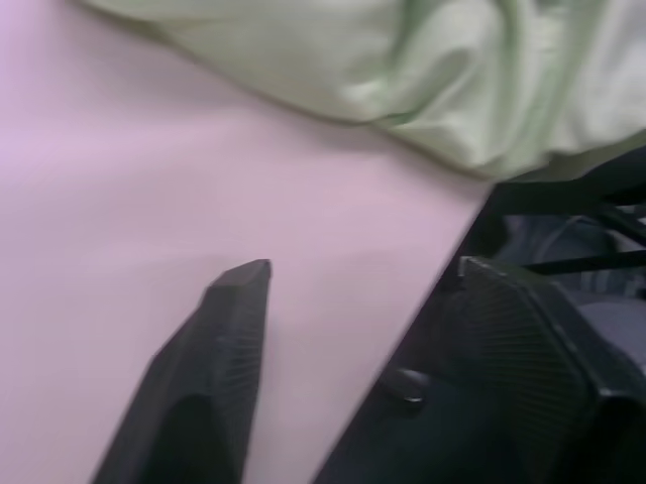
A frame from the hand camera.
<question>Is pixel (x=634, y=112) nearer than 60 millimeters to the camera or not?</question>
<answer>No.</answer>
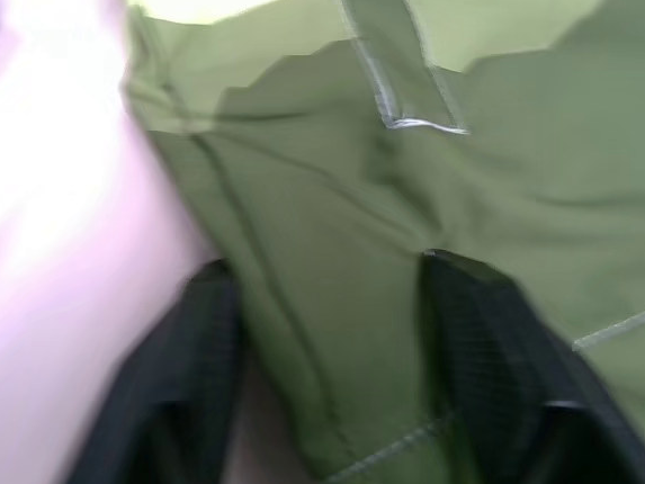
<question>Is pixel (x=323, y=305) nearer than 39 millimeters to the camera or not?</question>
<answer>No.</answer>
